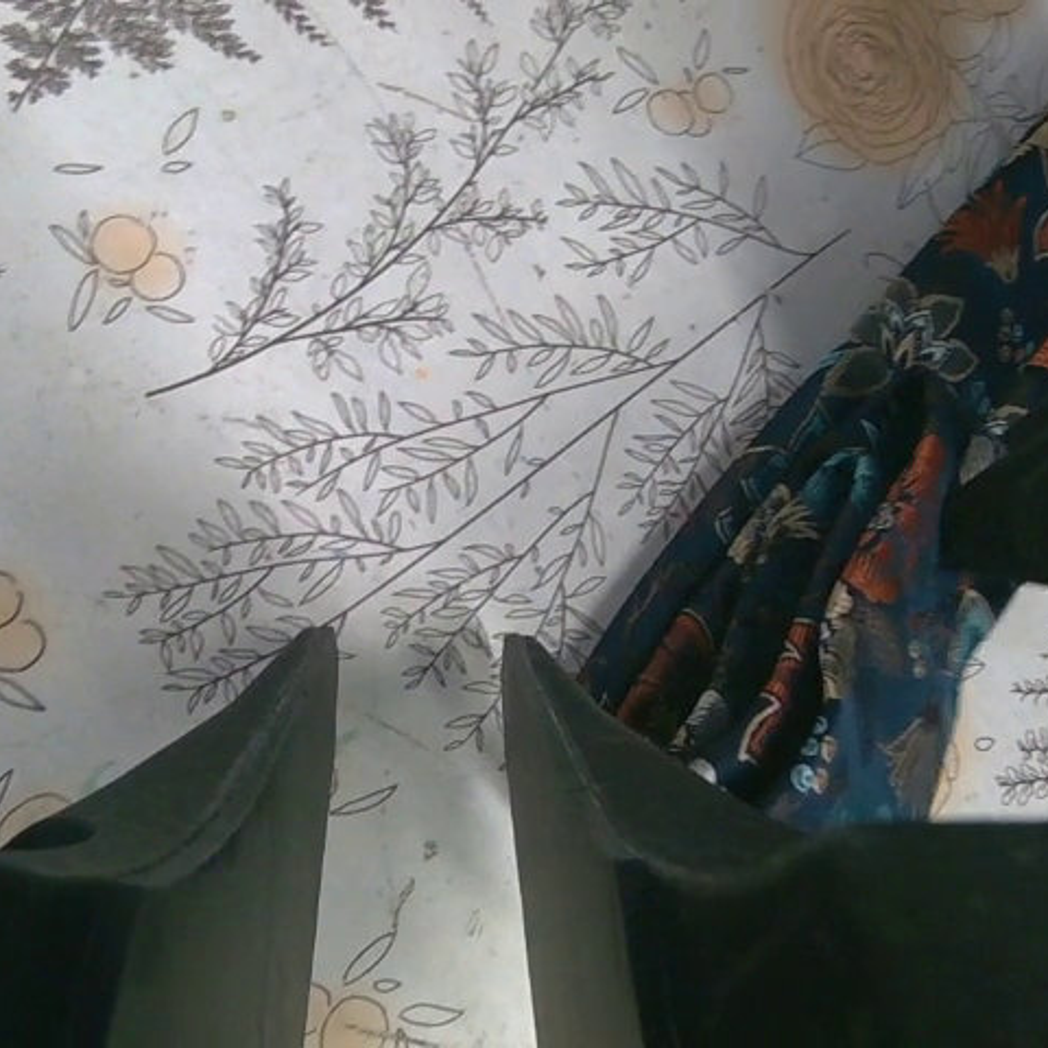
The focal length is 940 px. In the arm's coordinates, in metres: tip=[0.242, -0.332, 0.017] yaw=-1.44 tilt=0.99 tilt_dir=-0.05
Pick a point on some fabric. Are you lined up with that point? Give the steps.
Fabric: pixel (795, 632)
Spot straight below the gripper: (406, 650)
Error right in the picture ≈ 0.053 m
Error up in the picture ≈ 0.003 m
Picture right, in the arm's axes = (cos(yaw), sin(yaw)) = (cos(-1.44), sin(-1.44)) = (0.130, -0.991)
Picture up, in the arm's axes = (-sin(yaw), cos(yaw)) = (0.991, 0.130)
Move = error right × picture right + error up × picture up = 0.053 × (0.130, -0.991) + 0.003 × (0.991, 0.130) = (0.010, -0.052) m
New position = tip + move = (0.242, -0.332) + (0.010, -0.052) = (0.252, -0.384) m
Distance to move = √(0.010² + (-0.052)²) = 0.053 m
Lined up (within 0.02 m)? 0.053 ≥ 0.02, so no
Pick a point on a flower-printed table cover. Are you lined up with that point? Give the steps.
Flower-printed table cover: pixel (101, 337)
Spot straight below the gripper: (406, 650)
Error right in the picture ≈ -0.051 m
Error up in the picture ≈ 0.051 m
Picture right, in the arm's axes = (cos(yaw), sin(yaw)) = (cos(-1.44), sin(-1.44)) = (0.130, -0.991)
Picture up, in the arm's axes = (-sin(yaw), cos(yaw)) = (0.991, 0.130)
Move = error right × picture right + error up × picture up = -0.051 × (0.130, -0.991) + 0.051 × (0.991, 0.130) = (0.044, 0.057) m
New position = tip + move = (0.242, -0.332) + (0.044, 0.057) = (0.286, -0.275) m
Distance to move = √(0.044² + 0.057²) = 0.072 m
Lined up (within 0.02 m)? 0.072 ≥ 0.02, so no
